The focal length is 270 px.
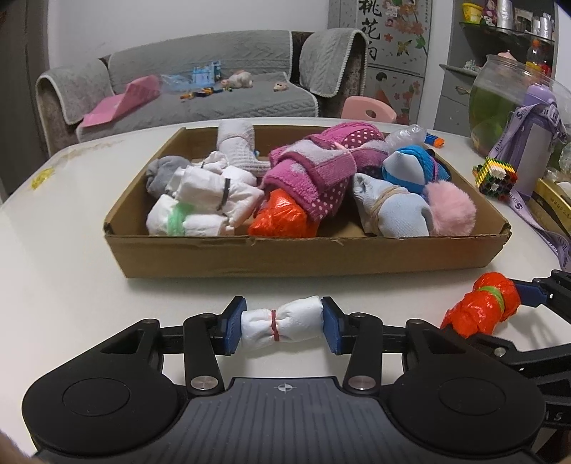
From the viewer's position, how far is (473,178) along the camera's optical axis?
1.195 feet

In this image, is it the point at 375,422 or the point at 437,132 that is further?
the point at 437,132

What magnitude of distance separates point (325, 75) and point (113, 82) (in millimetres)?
1283

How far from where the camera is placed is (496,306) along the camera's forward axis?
12.5cm

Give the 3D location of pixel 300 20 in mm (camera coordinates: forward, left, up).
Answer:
(1291, -93, 1448)

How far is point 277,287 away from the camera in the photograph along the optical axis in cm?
18.7

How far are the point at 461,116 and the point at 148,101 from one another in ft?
5.118

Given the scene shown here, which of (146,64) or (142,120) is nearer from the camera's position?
(142,120)

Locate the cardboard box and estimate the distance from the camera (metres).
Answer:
(303, 255), 0.164 metres

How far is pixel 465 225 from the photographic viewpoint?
19.3cm

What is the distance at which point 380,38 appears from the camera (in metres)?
1.034

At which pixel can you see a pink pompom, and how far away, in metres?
(451,203), 0.193 metres

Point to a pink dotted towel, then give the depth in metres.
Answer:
(321, 164), 0.185 metres

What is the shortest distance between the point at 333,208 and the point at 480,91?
534 mm

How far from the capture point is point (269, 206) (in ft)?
0.557

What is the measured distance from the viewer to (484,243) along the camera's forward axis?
0.554 feet

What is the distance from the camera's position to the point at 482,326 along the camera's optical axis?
11.9 cm

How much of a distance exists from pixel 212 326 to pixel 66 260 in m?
0.202

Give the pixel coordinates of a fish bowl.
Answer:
(500,96)

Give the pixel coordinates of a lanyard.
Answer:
(516, 123)

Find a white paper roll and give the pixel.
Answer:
[282, 327]

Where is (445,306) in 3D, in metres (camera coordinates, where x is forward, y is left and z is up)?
(0.174, -0.121, -0.047)
